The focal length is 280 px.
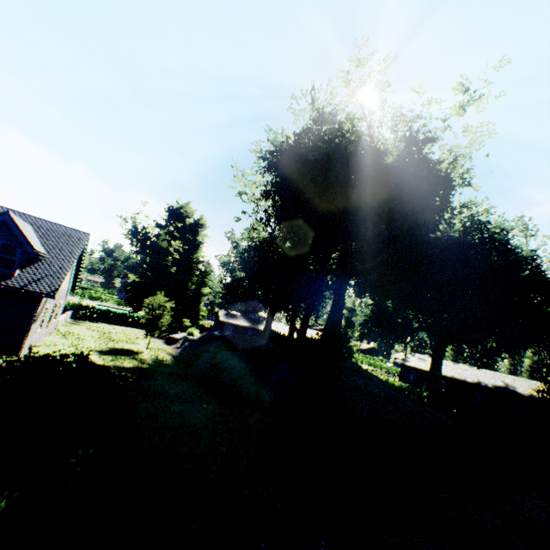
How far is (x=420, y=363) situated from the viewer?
48.1 metres

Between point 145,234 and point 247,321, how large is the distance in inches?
1389

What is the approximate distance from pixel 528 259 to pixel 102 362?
43360 mm

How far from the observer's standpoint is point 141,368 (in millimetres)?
18094

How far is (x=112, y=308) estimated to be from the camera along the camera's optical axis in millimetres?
70312

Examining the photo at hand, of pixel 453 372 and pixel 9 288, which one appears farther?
pixel 453 372

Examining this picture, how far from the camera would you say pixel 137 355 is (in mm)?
21031

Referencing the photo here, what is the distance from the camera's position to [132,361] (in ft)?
63.3

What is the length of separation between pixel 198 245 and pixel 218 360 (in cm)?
3815

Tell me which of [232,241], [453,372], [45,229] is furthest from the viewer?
[232,241]

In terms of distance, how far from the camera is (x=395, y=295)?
4219 cm

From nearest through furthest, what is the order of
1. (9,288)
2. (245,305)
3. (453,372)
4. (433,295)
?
(9,288)
(433,295)
(453,372)
(245,305)

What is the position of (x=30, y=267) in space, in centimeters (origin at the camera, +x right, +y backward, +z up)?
(-1355, -1524, 40)

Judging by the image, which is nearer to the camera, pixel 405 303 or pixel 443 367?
pixel 405 303

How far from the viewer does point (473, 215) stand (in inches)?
1162

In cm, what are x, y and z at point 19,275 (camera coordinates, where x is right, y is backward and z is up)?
(-1350, -1452, -2)

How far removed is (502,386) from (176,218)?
5753cm

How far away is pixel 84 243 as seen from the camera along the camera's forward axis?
18953 mm

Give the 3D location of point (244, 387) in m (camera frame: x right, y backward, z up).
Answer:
(-2.01, -18.12, -7.39)

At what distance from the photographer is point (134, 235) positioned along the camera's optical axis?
44344 mm

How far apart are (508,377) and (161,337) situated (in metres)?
48.9

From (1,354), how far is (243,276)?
181 feet

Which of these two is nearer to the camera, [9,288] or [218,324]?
[9,288]
